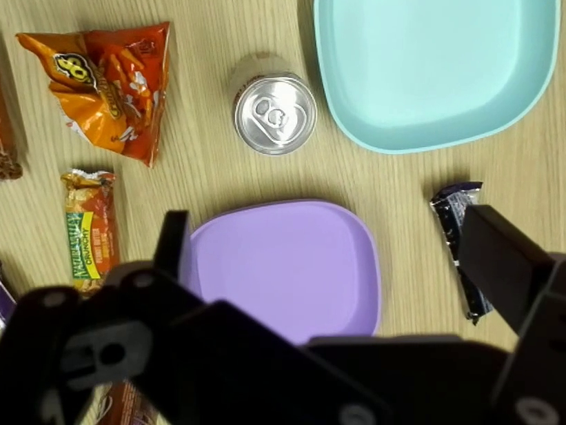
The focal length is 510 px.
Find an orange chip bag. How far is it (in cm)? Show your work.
Pixel: (117, 90)
Opposite edges: (93, 31), (102, 148)
Size in the image = √((102 − 93)² + (148 − 31)²) = 117 px
Physical size ≈ 8.9 cm
Depth = focal length × physical size ÷ size in the image = 510 × 8.9 ÷ 117 = 38.8 cm
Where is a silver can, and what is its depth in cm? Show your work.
Pixel: (276, 114)
Opposite edges: (234, 120), (316, 109)
Size in the image = √((316 − 234)² + (120 − 109)²) = 83 px
Physical size ≈ 5.4 cm
Depth = focal length × physical size ÷ size in the image = 510 × 5.4 ÷ 83 = 33.2 cm
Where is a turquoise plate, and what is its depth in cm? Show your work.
Pixel: (427, 32)
Opposite edges: (315, 41), (558, 41)
Size in the image = 558 − 315 = 243 px
Physical size ≈ 19.0 cm
Depth = focal length × physical size ÷ size in the image = 510 × 19.0 ÷ 243 = 39.9 cm
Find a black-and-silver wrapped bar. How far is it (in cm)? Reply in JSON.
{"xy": [451, 225], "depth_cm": 46.2}
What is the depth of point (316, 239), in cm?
47.6
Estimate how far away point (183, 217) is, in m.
0.15
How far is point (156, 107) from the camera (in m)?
0.40
